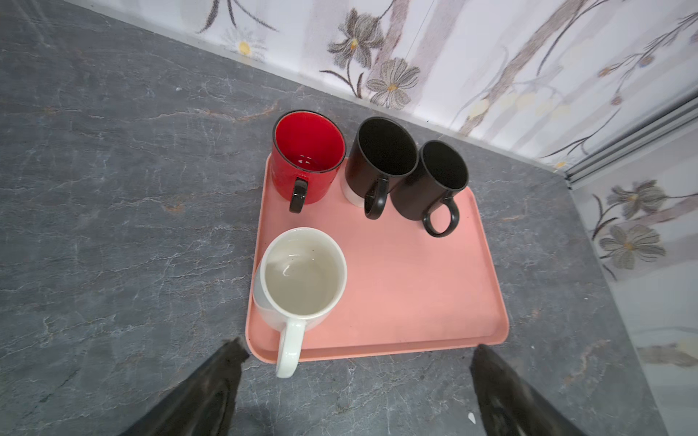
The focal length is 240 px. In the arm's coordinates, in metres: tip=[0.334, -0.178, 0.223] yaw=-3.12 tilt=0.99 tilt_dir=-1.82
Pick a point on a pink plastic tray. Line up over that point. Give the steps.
Pink plastic tray: pixel (415, 282)
Spot straight below the gripper: (295, 352)
Offset right in the image: about 0.181 m
Offset up in the image: about 0.082 m
Image right, in the arm's axes = (cos(yaw), sin(yaw)) = (cos(-3.12), sin(-3.12)) = (-1.000, -0.022)
Image up, in the arm's axes = (-sin(yaw), cos(yaw)) = (0.022, -1.000)
Move = offset right * image right + offset up * image up = 0.181 * (-1.000, -0.022) + 0.082 * (0.022, -1.000) = (-0.179, -0.086) m
New position = tip + move = (0.334, -0.178) + (-0.179, -0.086) = (0.155, -0.264) m
Distance to move = sqrt((-0.179)^2 + (-0.086)^2) = 0.199 m
Lined up before the move (within 0.02 m)? 0.199 >= 0.02, so no
